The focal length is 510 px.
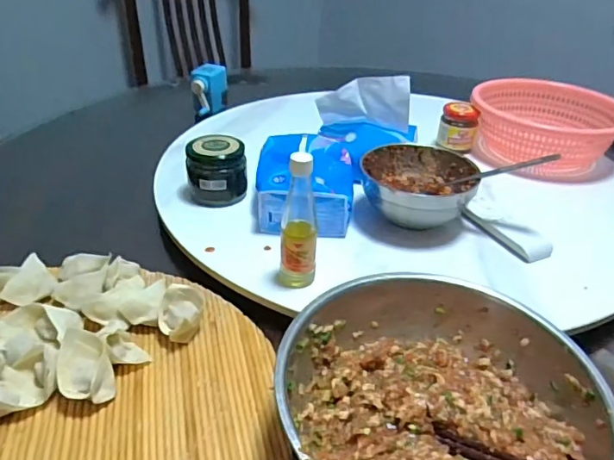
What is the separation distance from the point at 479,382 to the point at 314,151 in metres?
0.34

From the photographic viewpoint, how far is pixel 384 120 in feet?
2.22

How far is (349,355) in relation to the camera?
1.411 feet

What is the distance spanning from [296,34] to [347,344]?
1561mm

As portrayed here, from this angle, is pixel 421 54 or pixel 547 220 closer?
pixel 547 220

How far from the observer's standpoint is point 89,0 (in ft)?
4.93

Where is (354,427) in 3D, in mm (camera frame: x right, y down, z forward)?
(36, 149, 380)

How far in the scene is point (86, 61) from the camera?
61.05 inches

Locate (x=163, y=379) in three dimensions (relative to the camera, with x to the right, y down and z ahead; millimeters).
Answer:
(-119, 124, 418)

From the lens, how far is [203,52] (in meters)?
1.74

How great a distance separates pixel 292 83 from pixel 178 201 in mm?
1351

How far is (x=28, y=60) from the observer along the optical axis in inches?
56.67

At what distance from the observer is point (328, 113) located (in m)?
0.67

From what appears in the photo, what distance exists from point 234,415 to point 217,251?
0.20 metres

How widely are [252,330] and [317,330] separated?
9.3cm

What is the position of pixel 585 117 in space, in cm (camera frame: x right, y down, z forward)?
(41.2, -16.7, 74.8)

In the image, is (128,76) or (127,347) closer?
(127,347)

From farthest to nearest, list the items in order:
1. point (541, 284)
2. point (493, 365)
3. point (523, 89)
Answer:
point (523, 89) > point (541, 284) > point (493, 365)

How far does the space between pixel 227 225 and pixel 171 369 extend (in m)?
0.20

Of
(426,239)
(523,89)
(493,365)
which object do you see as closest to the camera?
(493,365)

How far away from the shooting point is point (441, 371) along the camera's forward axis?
41.4 centimetres

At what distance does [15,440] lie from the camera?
0.37 m
